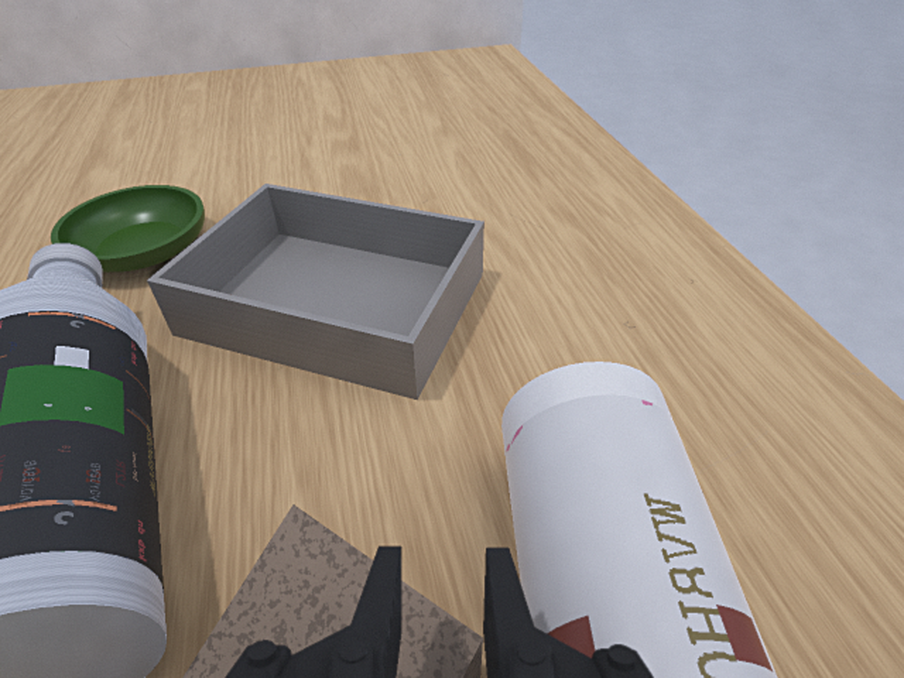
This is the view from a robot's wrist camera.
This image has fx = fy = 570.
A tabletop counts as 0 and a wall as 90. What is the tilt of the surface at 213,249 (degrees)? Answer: 90
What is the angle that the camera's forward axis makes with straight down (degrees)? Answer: 47
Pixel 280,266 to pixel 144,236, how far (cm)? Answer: 10
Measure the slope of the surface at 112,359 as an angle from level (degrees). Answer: 57
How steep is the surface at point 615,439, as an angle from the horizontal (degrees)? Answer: 1
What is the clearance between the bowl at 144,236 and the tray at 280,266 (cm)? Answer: 3
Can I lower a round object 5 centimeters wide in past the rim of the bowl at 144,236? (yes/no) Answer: yes
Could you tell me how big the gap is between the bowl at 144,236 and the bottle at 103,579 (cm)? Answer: 2
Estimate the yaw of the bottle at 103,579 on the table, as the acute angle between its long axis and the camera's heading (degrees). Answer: 23
